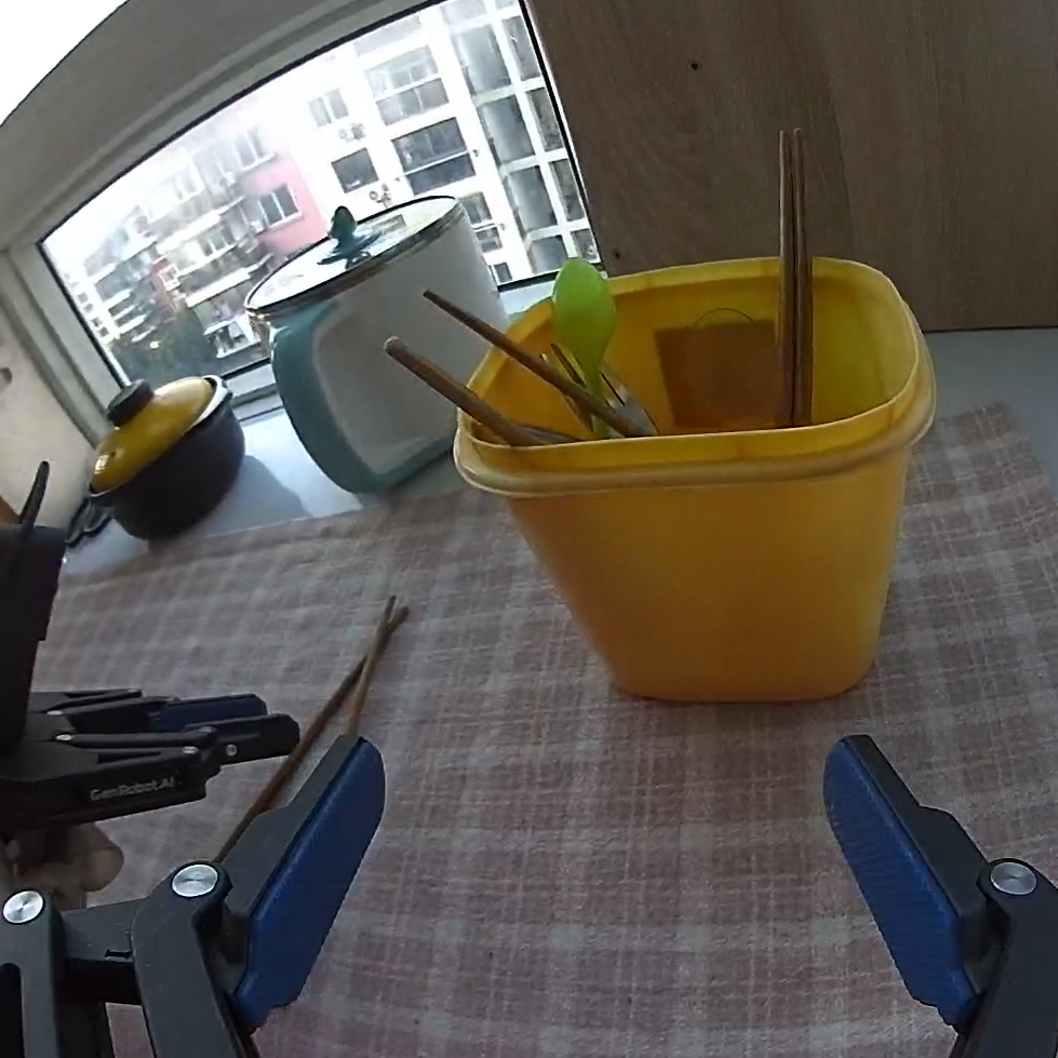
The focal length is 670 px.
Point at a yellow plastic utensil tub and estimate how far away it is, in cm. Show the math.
Pixel: (725, 558)
Edge pixels: (464, 479), (905, 479)
Size in pixels = 905 - 464 = 441 px
Actual size ≈ 12.3 cm
Depth = focal length · actual size / size in pixels = 670 · 12.3 / 441 = 18.7 cm
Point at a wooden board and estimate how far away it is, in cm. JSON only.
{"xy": [888, 63], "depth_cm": 30.1}
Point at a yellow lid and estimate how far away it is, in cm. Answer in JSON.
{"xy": [144, 431], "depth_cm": 45.0}
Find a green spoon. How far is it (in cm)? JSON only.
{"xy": [581, 306], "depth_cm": 23.9}
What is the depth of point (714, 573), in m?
0.20
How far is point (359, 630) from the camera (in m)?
0.35
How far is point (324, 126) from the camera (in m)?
0.46
